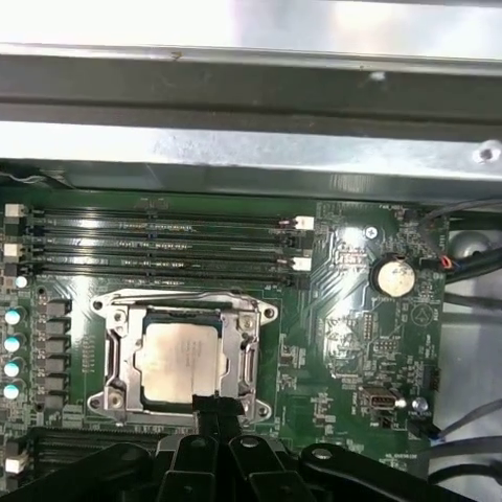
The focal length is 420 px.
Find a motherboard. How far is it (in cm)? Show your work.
Position in the image: (77, 313)
Opposite edges: (151, 194), (151, 448)
Size in pixels = 448 − 194 = 254 px
Actual size ≈ 14.2 cm
Depth = focal length × actual size / size in pixels = 420 × 14.2 / 254 = 23.5 cm
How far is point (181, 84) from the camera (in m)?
0.076
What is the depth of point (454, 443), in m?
0.199
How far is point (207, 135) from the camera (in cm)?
7.7
